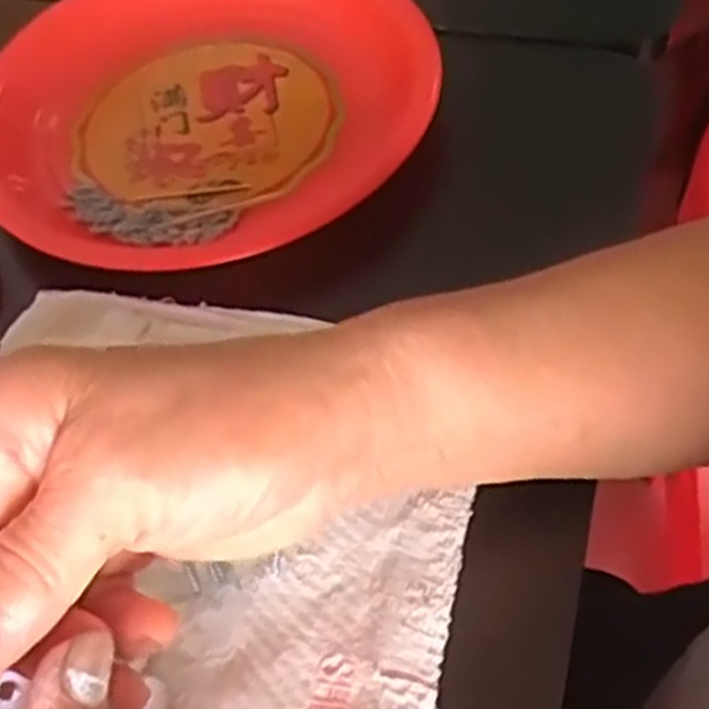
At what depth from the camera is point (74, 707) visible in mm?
221

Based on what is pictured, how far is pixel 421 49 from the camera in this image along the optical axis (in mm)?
468

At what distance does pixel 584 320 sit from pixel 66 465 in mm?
161

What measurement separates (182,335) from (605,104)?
26.5 cm

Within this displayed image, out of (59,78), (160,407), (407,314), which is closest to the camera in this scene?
(160,407)

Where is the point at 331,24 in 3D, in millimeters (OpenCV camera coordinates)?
(-12, -176, 509)

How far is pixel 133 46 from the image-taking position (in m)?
0.53

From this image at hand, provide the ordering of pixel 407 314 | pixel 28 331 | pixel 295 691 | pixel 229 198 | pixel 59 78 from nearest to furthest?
1. pixel 407 314
2. pixel 295 691
3. pixel 28 331
4. pixel 229 198
5. pixel 59 78

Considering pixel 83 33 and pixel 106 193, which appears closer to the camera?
pixel 106 193

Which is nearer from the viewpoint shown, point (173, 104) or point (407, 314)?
point (407, 314)

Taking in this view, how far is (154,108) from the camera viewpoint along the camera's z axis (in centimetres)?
49.8

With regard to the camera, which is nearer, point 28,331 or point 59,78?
point 28,331

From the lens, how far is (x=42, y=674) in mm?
222

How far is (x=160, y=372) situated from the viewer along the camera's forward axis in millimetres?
235

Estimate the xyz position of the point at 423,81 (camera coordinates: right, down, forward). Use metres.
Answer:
(0.033, -0.131, 0.456)

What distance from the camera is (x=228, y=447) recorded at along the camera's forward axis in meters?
0.23

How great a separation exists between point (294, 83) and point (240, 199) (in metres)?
0.08

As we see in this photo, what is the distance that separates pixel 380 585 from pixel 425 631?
0.02 m

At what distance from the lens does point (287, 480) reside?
0.24 metres

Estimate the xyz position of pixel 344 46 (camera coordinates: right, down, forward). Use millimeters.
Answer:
(-5, -161, 500)

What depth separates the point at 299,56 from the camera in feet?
1.67

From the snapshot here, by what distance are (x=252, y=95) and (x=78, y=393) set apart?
11.97 inches

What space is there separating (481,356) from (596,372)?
0.04 m
